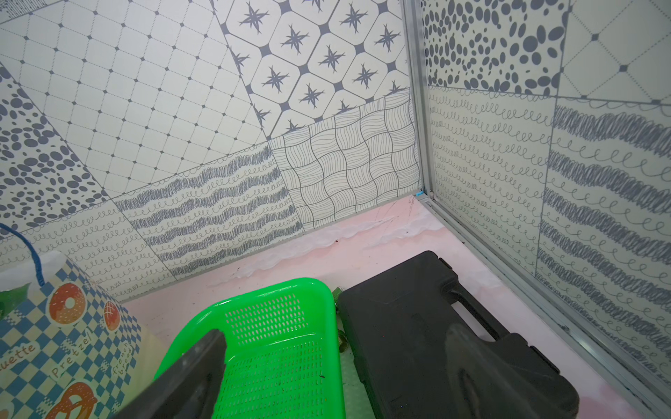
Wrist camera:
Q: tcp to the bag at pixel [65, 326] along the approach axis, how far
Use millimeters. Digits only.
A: 117
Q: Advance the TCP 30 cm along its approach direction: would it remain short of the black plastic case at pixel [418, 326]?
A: nope
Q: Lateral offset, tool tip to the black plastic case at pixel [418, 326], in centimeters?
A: right 11.2
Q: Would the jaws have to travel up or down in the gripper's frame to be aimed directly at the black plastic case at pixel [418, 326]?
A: down
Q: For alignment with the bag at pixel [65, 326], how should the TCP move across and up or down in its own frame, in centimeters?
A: left 30.9, down 15.0
